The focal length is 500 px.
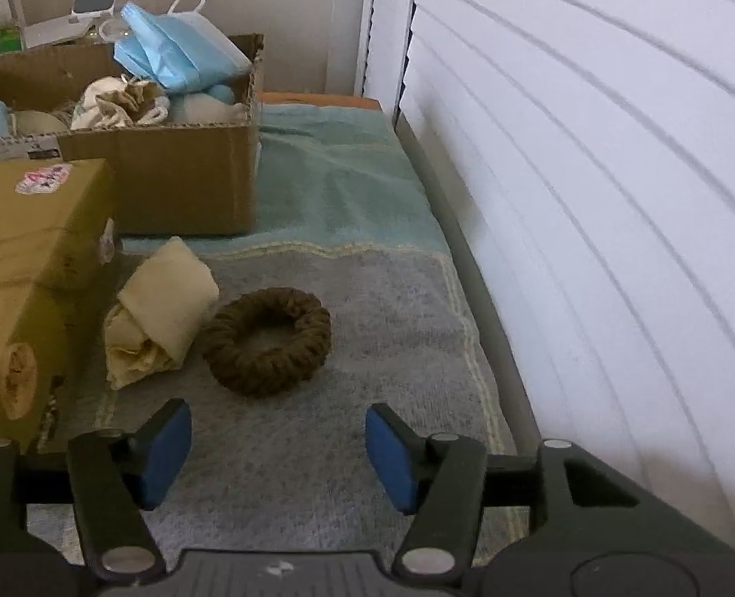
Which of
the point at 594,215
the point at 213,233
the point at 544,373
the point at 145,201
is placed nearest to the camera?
the point at 594,215

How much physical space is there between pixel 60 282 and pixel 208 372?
0.063 m

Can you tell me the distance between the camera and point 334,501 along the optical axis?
155mm

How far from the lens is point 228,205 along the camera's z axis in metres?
0.234

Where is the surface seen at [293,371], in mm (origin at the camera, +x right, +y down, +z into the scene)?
(-24, 24, 168)

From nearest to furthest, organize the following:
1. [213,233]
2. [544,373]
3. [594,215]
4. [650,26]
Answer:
[650,26]
[594,215]
[544,373]
[213,233]

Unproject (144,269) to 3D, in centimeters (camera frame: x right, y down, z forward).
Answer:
(-8.3, -1.1, 17.7)

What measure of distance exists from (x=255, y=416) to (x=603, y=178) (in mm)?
149

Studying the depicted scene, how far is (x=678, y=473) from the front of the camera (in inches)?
4.66

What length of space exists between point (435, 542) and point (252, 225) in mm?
210

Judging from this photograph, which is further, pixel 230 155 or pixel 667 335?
pixel 230 155

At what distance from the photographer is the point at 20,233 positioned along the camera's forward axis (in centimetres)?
14.3

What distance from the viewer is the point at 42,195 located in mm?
160

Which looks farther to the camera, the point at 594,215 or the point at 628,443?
the point at 594,215

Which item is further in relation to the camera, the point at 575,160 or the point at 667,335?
the point at 575,160

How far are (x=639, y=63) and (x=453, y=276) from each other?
0.140 m

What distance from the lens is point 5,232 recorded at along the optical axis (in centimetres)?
14.2

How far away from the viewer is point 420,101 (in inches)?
15.09

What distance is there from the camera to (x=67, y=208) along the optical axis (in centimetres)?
15.8

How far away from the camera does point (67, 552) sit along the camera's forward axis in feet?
0.406

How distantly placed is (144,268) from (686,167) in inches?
7.32

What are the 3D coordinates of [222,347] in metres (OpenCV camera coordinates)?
(-0.049, 0.017, 0.167)

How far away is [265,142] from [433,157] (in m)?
0.119
